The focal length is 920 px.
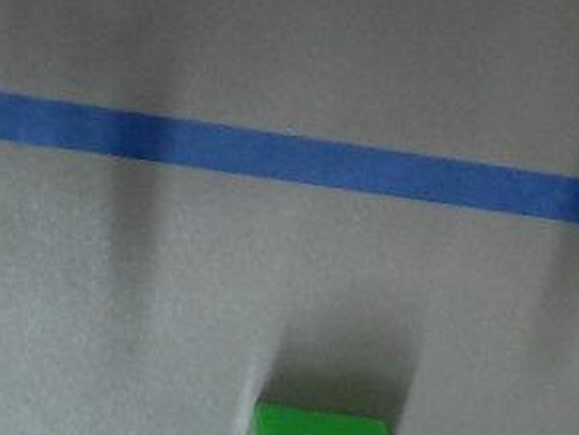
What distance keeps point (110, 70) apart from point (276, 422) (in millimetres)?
86

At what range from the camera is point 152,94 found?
0.18 m

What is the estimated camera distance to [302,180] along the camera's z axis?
0.628 ft

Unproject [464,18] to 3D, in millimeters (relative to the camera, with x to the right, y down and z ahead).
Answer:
(33, -38, 181)

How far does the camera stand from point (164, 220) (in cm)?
19.2

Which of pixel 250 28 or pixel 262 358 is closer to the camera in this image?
pixel 250 28

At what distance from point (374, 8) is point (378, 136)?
26 mm

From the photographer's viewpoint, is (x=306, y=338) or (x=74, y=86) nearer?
(x=74, y=86)

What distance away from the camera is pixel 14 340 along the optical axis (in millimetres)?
201

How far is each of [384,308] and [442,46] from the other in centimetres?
5.8

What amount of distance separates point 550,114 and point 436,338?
5.5 cm

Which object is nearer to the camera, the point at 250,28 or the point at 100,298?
the point at 250,28

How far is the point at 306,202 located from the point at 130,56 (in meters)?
0.05

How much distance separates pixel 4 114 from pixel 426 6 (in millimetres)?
85

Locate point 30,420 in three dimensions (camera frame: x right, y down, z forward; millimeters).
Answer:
(-60, 47, 209)

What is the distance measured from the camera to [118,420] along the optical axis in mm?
211

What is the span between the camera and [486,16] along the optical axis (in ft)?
0.59

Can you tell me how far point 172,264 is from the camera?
0.20 m

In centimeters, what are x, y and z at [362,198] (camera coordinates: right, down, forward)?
(1.5, -0.4, 19.4)

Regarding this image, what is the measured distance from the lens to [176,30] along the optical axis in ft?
0.58

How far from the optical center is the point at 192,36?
0.582ft
